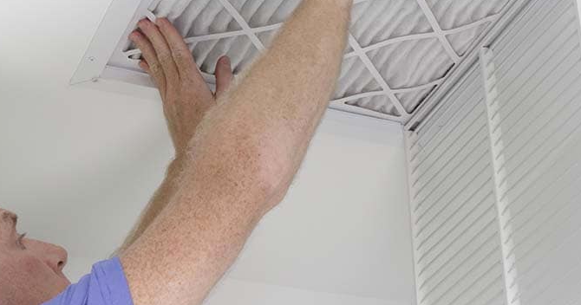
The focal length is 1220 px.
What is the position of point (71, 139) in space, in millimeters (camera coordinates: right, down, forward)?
(-411, -24, 2279)

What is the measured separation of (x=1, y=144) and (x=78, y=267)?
1.40 feet

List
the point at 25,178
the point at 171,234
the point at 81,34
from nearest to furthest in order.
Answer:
the point at 171,234 < the point at 81,34 < the point at 25,178

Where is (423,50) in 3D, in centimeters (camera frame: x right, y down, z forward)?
(23, -18, 213)

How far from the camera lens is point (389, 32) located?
2071mm

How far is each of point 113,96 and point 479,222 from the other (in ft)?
2.24

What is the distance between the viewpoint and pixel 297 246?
8.55 feet

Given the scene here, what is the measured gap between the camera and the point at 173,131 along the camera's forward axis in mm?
2024

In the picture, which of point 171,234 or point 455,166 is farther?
point 455,166

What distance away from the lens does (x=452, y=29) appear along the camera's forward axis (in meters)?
2.08

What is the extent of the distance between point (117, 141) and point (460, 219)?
2.17ft

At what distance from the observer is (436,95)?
224cm

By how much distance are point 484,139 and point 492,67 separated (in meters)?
0.13

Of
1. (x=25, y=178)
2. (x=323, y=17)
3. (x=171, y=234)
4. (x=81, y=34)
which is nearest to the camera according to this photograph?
(x=171, y=234)

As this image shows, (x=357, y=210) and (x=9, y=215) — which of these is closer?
(x=9, y=215)

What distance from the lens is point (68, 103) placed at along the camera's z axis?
2183mm

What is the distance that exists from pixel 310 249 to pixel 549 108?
2.82 ft

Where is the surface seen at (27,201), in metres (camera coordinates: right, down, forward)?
(-0.53, 0.10, 2.45)

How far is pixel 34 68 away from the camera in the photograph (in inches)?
82.6

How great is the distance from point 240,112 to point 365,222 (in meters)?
1.11

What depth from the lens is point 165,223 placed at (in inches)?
52.8

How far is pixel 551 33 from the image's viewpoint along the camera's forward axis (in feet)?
6.28

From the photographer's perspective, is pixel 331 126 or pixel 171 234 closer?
pixel 171 234
